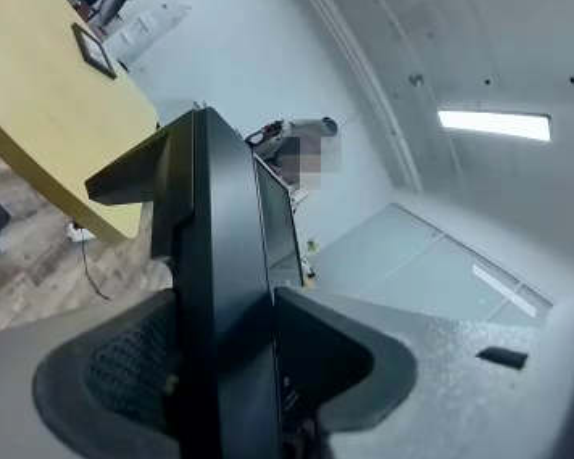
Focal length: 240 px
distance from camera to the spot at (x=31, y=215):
68.8 centimetres
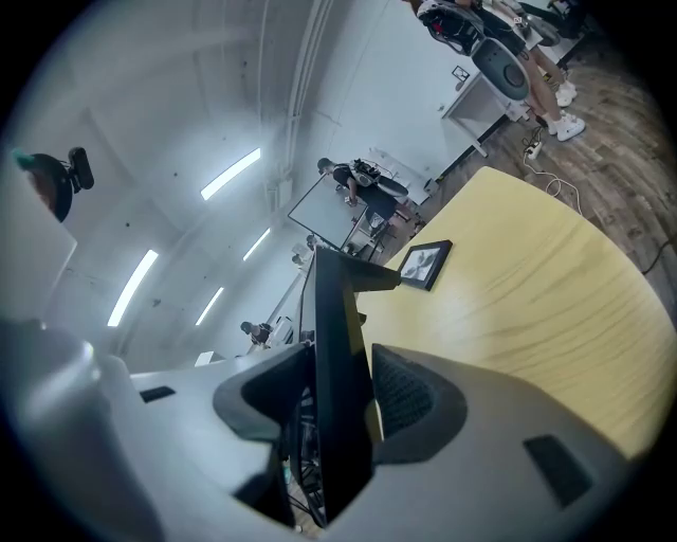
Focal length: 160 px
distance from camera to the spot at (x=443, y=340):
20.4 centimetres
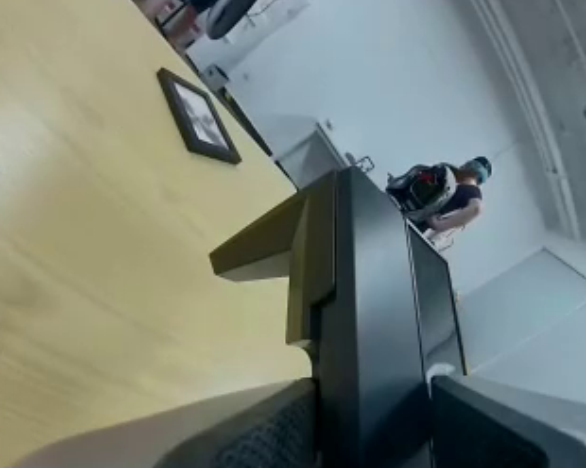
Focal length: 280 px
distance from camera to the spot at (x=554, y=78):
204.6 centimetres
